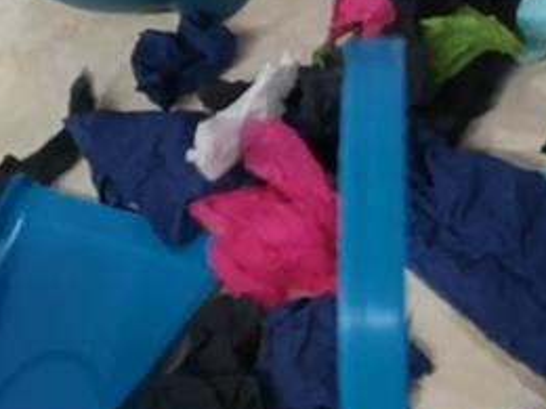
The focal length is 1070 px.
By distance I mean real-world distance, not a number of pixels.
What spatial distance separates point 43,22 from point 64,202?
0.142 meters

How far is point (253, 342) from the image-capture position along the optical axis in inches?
13.82

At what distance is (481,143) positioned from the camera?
37.6cm

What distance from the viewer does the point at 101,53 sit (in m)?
0.513

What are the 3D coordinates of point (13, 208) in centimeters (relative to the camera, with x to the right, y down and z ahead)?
(-11.3, 0.2, 46.3)

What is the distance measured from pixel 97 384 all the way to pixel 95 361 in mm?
10

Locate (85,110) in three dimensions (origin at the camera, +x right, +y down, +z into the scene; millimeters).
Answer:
(-83, -42, 472)

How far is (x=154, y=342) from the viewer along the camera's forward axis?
0.396 meters

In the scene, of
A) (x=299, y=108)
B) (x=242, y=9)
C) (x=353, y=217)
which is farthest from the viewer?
(x=242, y=9)

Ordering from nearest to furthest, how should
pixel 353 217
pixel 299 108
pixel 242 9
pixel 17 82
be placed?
pixel 353 217 < pixel 299 108 < pixel 242 9 < pixel 17 82

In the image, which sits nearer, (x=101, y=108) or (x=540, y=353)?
(x=540, y=353)

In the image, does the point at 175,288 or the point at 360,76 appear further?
the point at 175,288

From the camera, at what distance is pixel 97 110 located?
453 millimetres

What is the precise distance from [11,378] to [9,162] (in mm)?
104

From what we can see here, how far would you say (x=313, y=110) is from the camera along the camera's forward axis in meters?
0.369

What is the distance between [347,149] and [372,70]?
0.50 inches

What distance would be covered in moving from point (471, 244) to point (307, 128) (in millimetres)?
77

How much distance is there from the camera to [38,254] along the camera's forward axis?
451 millimetres

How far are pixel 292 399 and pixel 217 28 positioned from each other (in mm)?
196

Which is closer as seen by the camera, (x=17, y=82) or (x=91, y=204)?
(x=91, y=204)

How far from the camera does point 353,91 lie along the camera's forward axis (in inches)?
6.03

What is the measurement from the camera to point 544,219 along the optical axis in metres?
0.331

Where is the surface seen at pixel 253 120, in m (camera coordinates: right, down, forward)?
(-0.007, -0.029, 0.371)
